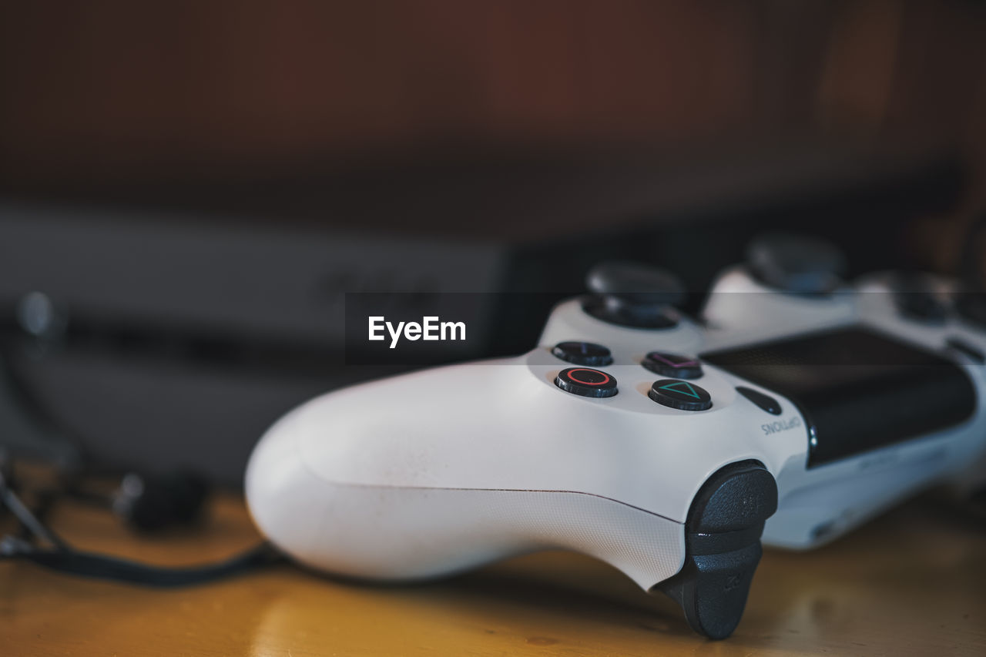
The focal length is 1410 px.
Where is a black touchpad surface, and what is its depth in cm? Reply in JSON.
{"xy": [856, 387], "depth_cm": 27.1}
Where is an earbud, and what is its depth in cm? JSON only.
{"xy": [159, 500], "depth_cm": 29.6}
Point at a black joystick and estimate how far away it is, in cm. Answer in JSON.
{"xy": [633, 295], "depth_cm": 27.5}
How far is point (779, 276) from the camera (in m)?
0.308
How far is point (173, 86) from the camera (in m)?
0.396
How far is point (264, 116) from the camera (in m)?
0.414
